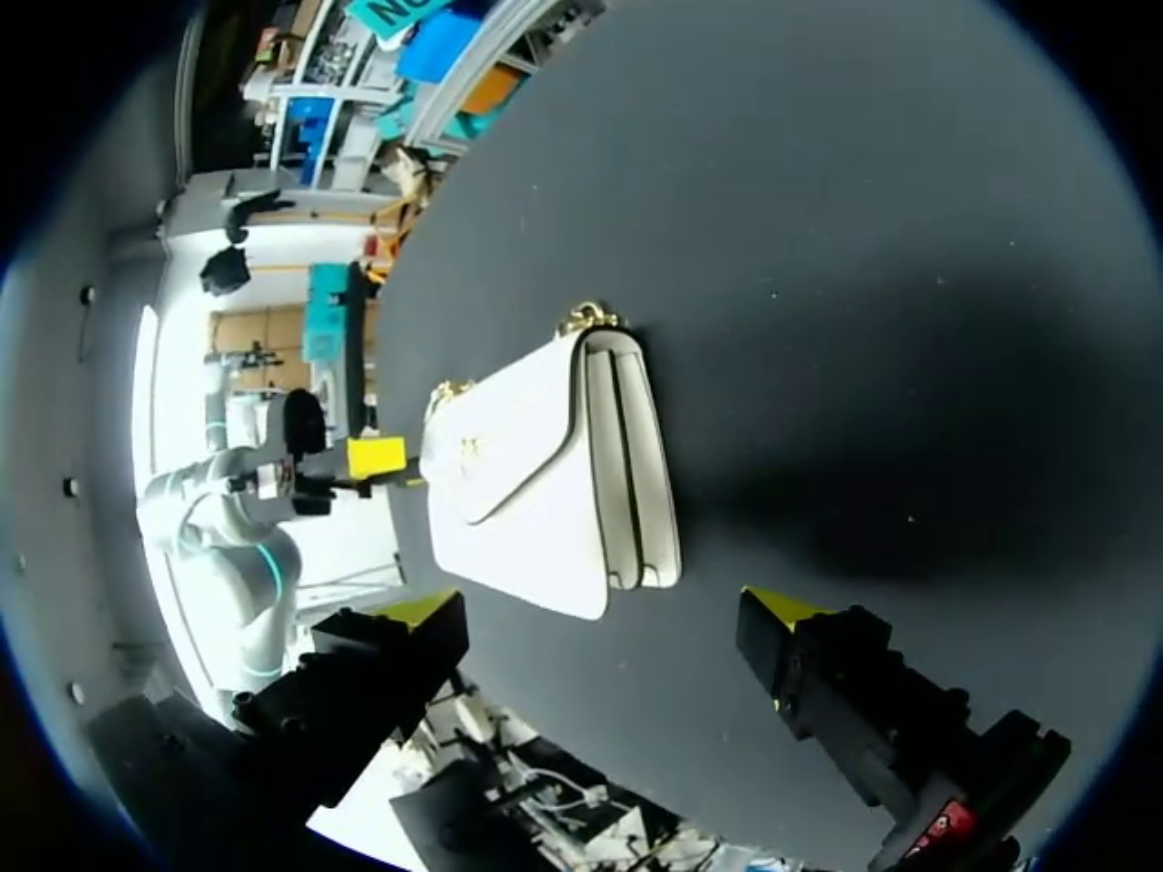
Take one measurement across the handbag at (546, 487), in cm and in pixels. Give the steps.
True span ≈ 13.1 cm
Edges: (524, 357), (569, 615)
Span in the image = √((569 - 524)² + (615 - 357)²) = 262 px
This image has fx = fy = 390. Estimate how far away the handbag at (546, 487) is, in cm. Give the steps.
Distance from the camera = focal length · true span / span in the image = 390 · 13.1 / 262 = 19.5 cm
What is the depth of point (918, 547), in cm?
10.7
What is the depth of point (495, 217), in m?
0.297
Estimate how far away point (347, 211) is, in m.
2.314
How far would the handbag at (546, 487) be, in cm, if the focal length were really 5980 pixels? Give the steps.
Distance from the camera = focal length · true span / span in the image = 5980 · 13.1 / 262 = 299.0 cm
